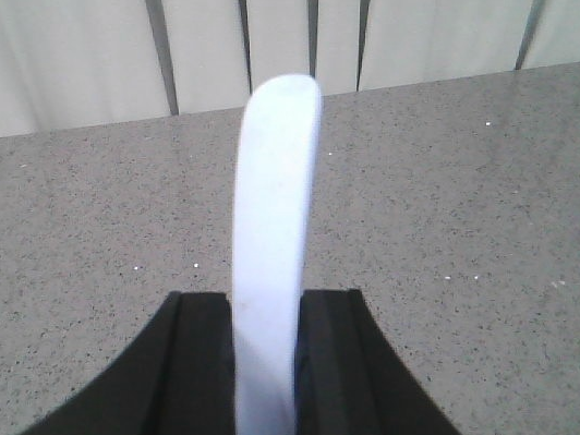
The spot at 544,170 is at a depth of 59 cm.
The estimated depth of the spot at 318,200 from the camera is 55 cm.
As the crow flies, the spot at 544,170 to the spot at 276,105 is 55 cm.
